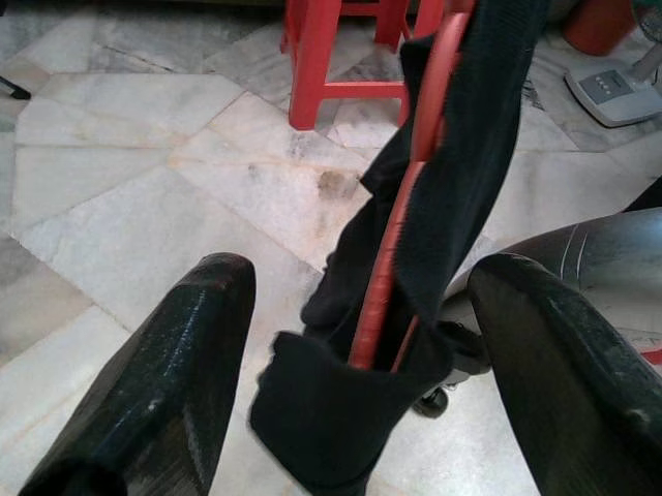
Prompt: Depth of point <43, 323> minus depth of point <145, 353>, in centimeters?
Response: 68.9 cm.

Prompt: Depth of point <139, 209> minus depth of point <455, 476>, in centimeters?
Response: 16.2 cm.

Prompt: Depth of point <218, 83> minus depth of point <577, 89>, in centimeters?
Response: -17.7 cm.

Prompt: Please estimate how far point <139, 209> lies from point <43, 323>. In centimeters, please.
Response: 27.8 cm.

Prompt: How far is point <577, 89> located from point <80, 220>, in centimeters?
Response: 138.8 cm.

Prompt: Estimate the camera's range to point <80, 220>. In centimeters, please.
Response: 85.0 cm.

